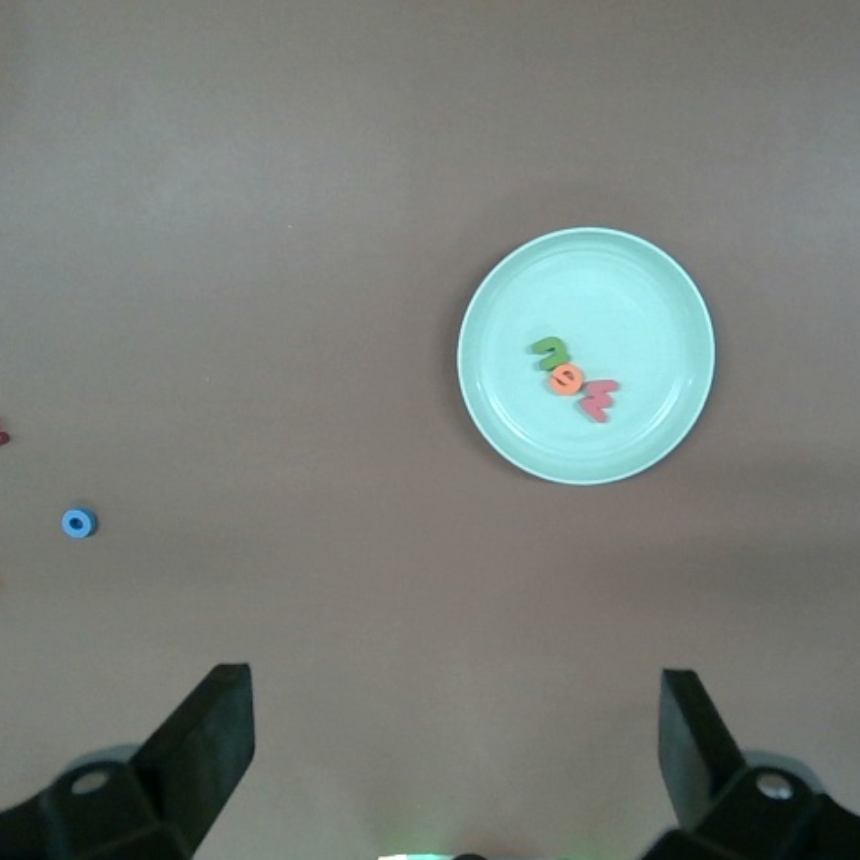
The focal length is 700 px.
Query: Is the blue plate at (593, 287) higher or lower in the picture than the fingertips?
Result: higher
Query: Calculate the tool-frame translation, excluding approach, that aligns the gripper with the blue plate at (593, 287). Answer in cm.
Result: 8.2 cm right; 12.8 cm up
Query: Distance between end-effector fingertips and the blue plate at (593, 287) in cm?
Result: about 42.3 cm
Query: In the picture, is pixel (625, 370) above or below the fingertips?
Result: above
